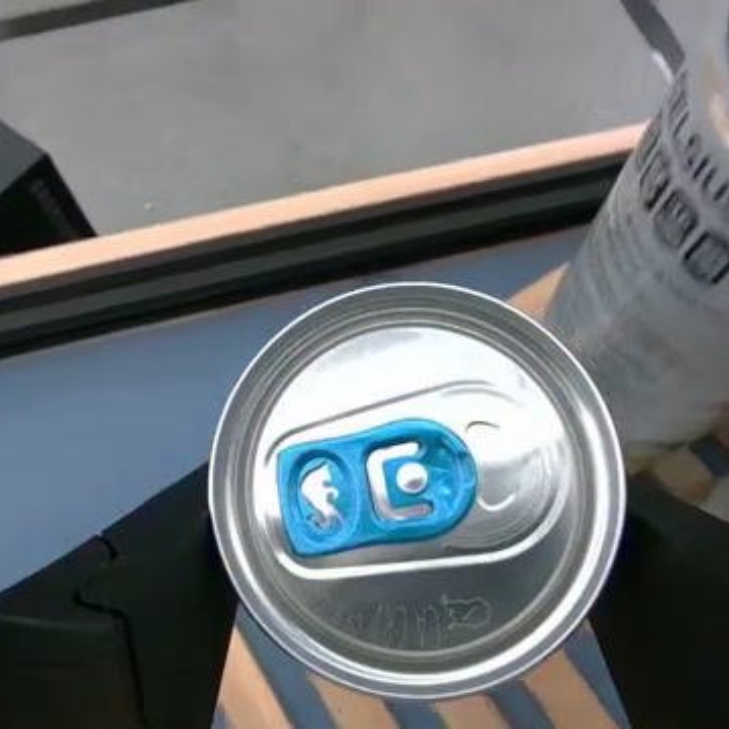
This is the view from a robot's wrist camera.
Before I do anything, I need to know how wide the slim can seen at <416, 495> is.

5.3cm

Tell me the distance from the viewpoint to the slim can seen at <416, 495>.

8.6cm

